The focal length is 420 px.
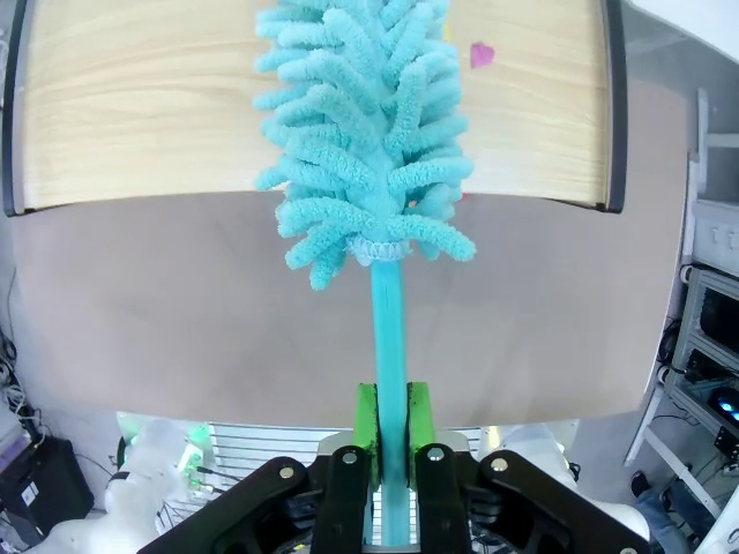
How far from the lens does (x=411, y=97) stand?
10.5cm

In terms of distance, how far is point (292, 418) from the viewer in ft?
2.17

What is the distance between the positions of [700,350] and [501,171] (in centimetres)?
182.0

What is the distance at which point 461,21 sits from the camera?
7.91 inches

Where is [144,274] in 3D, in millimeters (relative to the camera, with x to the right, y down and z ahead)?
(-348, -20, 588)

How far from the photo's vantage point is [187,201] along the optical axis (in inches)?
22.03

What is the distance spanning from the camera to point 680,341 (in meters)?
1.49

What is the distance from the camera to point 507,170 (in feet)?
0.74

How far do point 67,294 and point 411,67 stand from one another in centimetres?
73.0

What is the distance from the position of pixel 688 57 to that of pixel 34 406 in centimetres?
363.6

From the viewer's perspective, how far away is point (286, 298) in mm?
603

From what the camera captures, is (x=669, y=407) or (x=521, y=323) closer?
(x=521, y=323)

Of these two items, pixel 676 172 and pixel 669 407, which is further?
pixel 669 407

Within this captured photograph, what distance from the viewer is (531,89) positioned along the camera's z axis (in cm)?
21.2

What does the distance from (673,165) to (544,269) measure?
0.31 m

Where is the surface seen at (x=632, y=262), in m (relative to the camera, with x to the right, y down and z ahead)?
(0.439, -0.041, 0.595)

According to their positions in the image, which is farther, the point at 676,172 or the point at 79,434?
the point at 79,434
